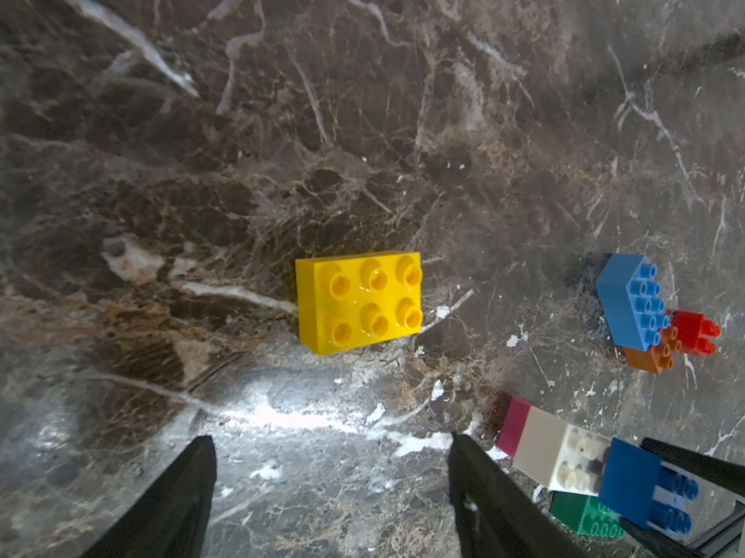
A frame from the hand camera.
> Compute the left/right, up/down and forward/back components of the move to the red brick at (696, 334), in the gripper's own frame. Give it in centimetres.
32.8 cm to the right / 8.6 cm down / 16.9 cm forward
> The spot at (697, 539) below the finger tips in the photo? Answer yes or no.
yes
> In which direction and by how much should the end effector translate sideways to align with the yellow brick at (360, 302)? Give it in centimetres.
1.1 cm to the right
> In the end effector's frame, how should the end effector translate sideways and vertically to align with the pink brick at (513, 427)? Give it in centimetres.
10.7 cm to the right / 7.2 cm down
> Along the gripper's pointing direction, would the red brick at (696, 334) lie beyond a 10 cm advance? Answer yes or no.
yes
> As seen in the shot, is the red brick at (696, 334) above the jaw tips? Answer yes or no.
yes
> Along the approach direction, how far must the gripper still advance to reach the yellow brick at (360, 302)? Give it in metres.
0.039 m
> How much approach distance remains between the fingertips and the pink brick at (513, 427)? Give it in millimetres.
66 mm
